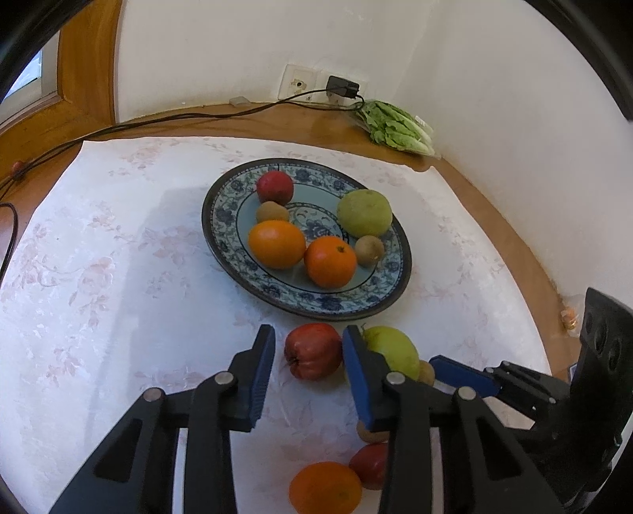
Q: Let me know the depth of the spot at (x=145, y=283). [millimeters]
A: 134mm
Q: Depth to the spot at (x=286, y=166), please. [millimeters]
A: 232mm
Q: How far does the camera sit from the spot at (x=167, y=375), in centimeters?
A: 10.9cm
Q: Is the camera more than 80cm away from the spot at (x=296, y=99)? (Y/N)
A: N
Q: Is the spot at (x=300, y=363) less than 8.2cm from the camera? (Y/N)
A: N
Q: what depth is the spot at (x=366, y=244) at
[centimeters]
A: 18.1cm
